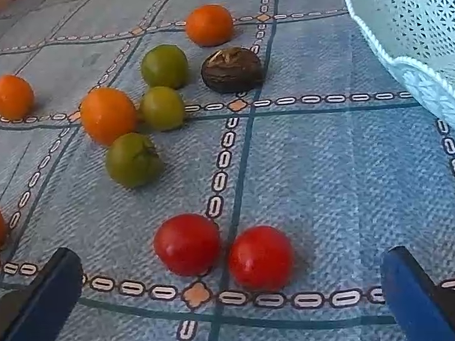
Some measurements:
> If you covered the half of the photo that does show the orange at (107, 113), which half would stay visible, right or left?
right
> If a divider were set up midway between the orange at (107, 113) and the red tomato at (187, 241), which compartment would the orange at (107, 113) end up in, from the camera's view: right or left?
left
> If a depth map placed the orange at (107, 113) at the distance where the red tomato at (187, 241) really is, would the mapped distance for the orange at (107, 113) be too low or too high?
too low
